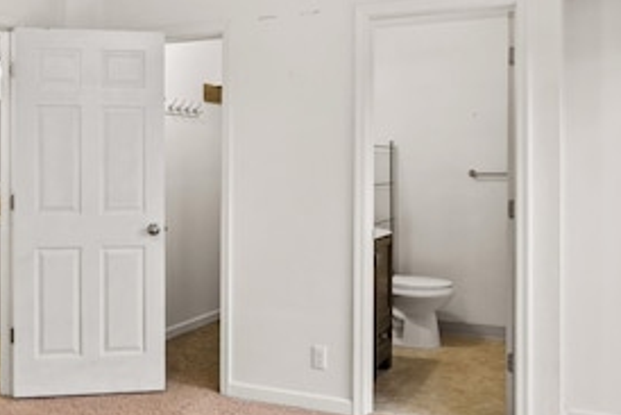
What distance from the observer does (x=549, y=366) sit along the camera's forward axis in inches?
129

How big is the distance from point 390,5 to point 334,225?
1072mm

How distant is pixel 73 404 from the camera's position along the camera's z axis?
370cm

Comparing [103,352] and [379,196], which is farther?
[379,196]

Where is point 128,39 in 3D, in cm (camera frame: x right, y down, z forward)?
(-95, -87, 381)

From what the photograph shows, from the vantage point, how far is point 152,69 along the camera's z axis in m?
3.85

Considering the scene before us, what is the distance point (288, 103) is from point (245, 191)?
0.50 meters

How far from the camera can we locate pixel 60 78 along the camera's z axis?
374 centimetres

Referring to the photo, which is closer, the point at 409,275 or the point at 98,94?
the point at 98,94

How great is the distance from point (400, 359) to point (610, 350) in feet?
4.76

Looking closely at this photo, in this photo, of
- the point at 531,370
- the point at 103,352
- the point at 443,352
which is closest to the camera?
the point at 531,370

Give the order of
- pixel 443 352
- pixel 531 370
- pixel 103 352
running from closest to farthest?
pixel 531 370 < pixel 103 352 < pixel 443 352

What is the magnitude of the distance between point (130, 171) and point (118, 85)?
0.45 meters

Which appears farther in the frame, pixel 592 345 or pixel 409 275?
pixel 409 275

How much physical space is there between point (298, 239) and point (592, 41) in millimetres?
1647

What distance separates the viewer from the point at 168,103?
5.21m

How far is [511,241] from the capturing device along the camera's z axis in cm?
335

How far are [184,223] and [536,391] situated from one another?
2.89 m

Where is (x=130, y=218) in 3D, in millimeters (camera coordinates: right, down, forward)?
(-937, 53, 3865)

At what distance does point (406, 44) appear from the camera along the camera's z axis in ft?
17.8

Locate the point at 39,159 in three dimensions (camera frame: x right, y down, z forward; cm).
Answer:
(-138, -25, 375)

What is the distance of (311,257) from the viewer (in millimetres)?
3687

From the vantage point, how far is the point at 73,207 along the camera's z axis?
3808mm
